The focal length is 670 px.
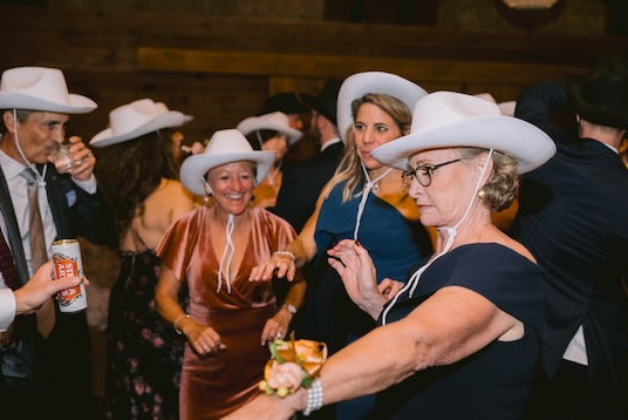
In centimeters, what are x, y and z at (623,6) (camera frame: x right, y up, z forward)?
(378, 248, 821)

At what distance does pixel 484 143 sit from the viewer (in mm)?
1831

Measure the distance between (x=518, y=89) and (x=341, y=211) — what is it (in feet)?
16.5

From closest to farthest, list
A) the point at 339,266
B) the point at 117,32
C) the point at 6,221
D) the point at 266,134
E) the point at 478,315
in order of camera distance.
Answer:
the point at 478,315 < the point at 339,266 < the point at 6,221 < the point at 266,134 < the point at 117,32

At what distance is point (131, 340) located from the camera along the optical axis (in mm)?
3708

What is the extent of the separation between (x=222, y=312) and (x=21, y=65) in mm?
4181

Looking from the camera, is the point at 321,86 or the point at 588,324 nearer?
the point at 588,324

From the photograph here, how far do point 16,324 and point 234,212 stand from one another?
3.43 ft

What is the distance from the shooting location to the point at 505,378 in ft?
5.76

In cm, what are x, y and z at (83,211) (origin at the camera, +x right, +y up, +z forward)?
(-117, -1, 345)

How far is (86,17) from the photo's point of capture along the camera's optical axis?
6339mm

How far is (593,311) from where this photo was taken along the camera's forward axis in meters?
2.96

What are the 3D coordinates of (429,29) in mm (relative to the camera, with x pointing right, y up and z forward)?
(1246, 1941, 7284)

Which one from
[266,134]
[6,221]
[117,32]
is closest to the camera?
[6,221]

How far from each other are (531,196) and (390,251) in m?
0.69

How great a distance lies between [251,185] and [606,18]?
21.0ft

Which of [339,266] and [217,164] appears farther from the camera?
[217,164]

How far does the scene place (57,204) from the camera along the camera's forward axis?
10.6 feet

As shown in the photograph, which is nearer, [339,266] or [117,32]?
[339,266]

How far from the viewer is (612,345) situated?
2.98m

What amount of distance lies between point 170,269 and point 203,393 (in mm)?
605

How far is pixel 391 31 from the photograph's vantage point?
7162 millimetres

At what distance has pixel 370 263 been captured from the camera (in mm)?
2167
